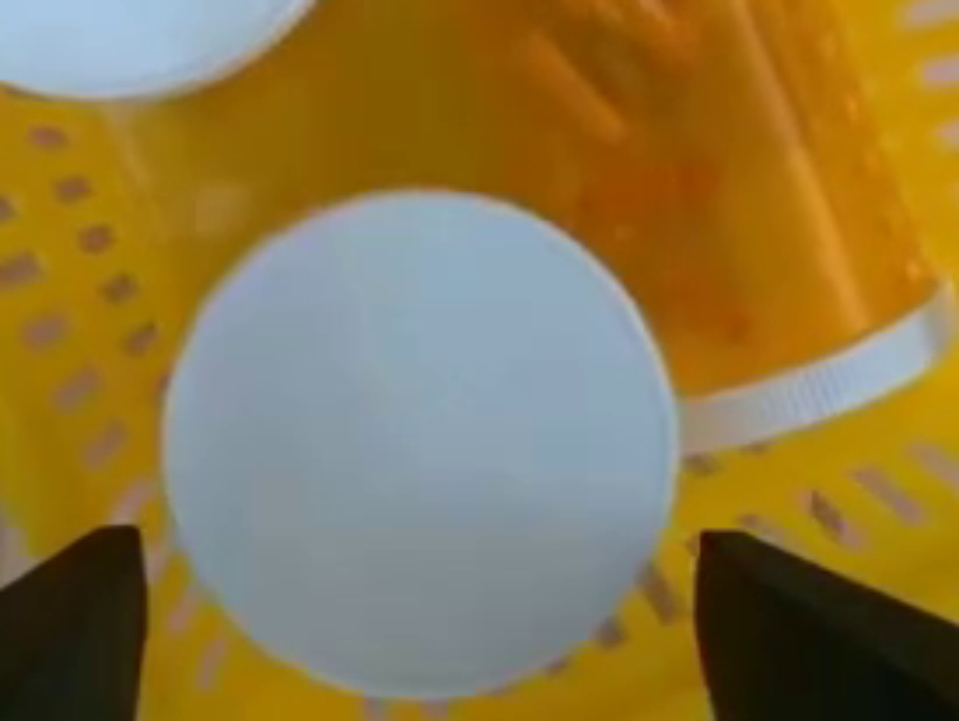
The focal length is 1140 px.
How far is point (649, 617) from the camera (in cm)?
11.6
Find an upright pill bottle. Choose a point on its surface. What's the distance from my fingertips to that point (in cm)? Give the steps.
Where the fingertips would meet: at (438, 573), depth ≈ 10.9 cm
Upright pill bottle: at (414, 439), depth ≈ 9.5 cm
Forward = object depth - fingertip depth = 9.5 - 10.9 = -1.4 cm
Right of the fingertips ≈ -0.3 cm
Down from the fingertips ≈ -1.4 cm
Total distance = √(forward² + right² + down²) = √((-1.4)² + (-0.3)² + (-1.4)²) = 2.0 cm
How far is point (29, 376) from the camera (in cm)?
11.2
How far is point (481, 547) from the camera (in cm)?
9.7
